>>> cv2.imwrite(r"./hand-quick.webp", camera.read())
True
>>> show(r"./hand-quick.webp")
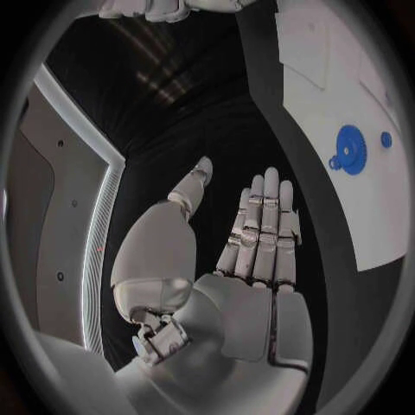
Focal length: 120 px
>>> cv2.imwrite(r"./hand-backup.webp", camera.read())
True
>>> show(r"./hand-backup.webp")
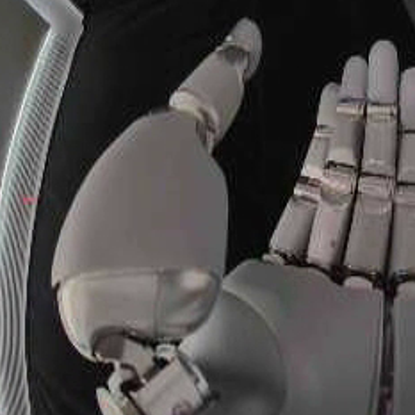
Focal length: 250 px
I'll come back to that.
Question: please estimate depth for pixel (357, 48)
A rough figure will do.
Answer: About 21 inches.

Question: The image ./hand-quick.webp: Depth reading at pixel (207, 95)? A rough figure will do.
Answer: About 39 inches.

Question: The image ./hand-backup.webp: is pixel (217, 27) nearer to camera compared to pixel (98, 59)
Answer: Yes.

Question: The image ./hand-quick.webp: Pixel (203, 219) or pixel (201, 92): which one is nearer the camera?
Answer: Pixel (203, 219).

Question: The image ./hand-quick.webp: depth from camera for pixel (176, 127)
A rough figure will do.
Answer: About 44 inches.

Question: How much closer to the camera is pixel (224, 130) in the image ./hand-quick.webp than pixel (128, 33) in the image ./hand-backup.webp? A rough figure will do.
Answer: 9 inches.

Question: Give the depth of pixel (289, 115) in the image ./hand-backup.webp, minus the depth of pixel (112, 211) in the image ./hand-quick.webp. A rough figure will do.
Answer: -23 inches.

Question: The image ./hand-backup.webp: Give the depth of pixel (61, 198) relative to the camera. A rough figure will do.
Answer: About 49 inches.

